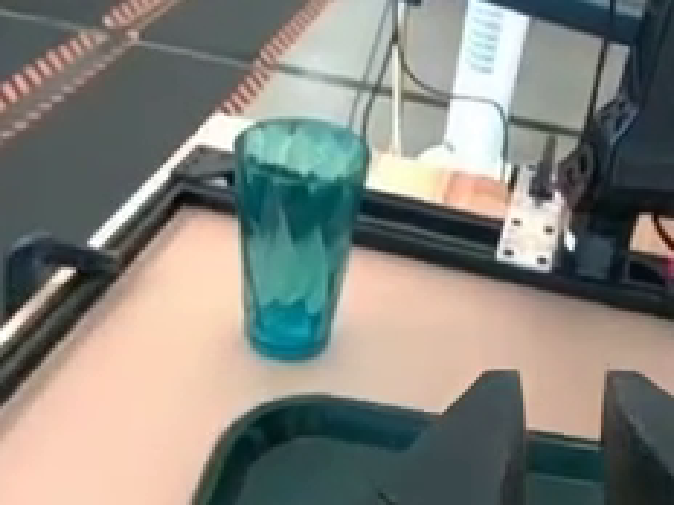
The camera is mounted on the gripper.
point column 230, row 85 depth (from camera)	364.3 cm
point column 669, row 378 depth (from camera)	79.0 cm
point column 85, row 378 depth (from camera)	73.2 cm
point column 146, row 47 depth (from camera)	384.9 cm
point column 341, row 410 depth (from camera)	65.5 cm
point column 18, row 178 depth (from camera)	297.3 cm
